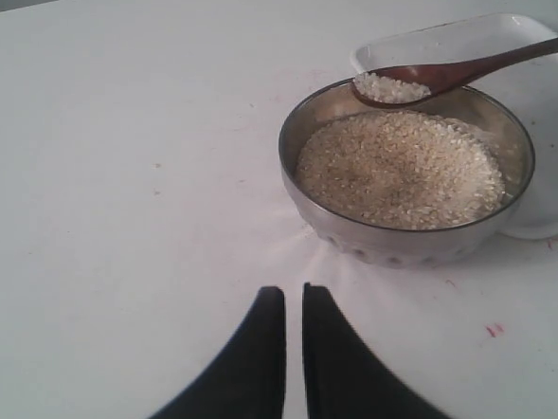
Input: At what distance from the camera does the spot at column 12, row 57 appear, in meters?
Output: 0.589
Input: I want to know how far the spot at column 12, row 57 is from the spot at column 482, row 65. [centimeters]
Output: 54.7
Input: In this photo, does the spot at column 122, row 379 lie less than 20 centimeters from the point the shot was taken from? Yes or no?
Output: no
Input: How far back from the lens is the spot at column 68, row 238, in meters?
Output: 0.404
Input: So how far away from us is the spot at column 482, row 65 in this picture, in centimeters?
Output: 36.6
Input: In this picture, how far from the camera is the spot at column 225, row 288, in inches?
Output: 14.3
